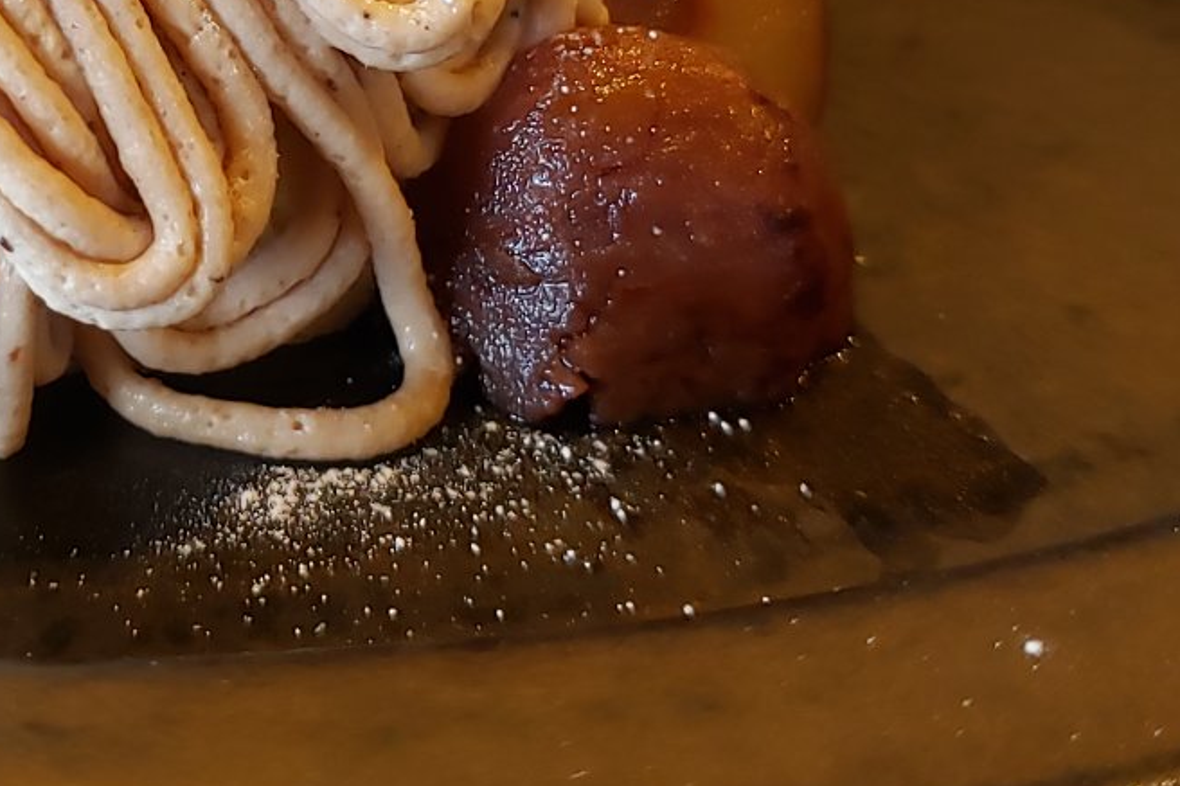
need width of the candied chestnut located at (635, 234)
Report lengths in cm. Just the number.
=> 2.9
depth from camera for the candied chestnut located at (635, 234)
Report lengths in cm. Just the number.
=> 27.1
